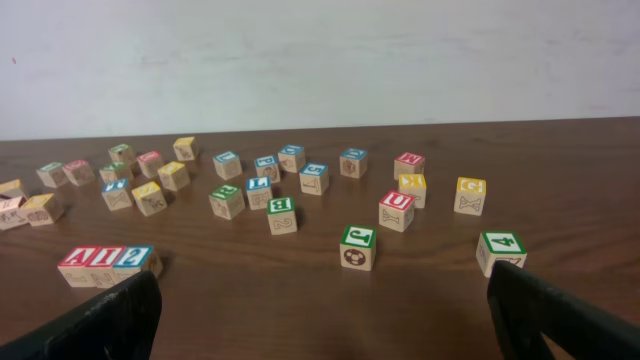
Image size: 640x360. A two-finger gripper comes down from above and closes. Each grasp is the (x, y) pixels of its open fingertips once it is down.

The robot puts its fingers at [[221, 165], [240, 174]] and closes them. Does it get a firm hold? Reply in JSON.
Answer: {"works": true}

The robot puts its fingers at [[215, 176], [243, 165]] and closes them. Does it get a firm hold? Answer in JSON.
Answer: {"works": true}

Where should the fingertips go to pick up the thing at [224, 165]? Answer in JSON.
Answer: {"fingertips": [[213, 177], [244, 163]]}

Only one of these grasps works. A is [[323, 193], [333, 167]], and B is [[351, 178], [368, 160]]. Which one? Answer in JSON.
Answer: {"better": "B", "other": "slips"}

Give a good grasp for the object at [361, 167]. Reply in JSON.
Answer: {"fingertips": [[338, 164], [371, 171]]}

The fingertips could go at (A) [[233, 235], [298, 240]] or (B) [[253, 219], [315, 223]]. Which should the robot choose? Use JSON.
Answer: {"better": "B", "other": "slips"}

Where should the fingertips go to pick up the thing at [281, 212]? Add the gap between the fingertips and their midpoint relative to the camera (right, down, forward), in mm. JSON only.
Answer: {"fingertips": [[261, 224], [305, 218]], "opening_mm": 52, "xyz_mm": [-39, 51, 381]}

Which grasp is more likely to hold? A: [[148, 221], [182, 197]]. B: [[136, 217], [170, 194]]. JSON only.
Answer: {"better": "B", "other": "slips"}

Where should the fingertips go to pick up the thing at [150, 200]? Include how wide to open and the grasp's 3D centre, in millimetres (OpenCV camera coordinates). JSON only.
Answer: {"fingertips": [[131, 213], [170, 195]], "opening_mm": 53, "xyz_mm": [-224, 36, 438]}

